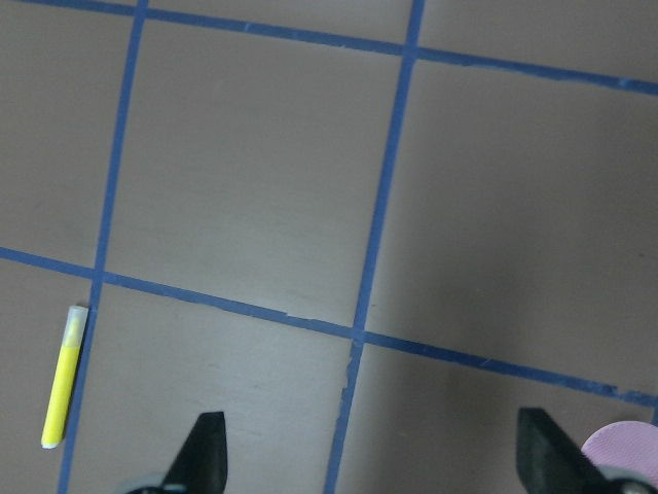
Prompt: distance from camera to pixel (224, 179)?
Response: Estimated at 41.4cm.

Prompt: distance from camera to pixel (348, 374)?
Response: Estimated at 40.3cm.

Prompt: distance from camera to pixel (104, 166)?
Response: Estimated at 42.9cm.

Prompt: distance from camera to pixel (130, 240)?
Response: Estimated at 42.7cm.

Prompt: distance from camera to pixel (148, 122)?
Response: Estimated at 42.3cm.

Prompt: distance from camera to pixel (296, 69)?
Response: Estimated at 40.4cm.

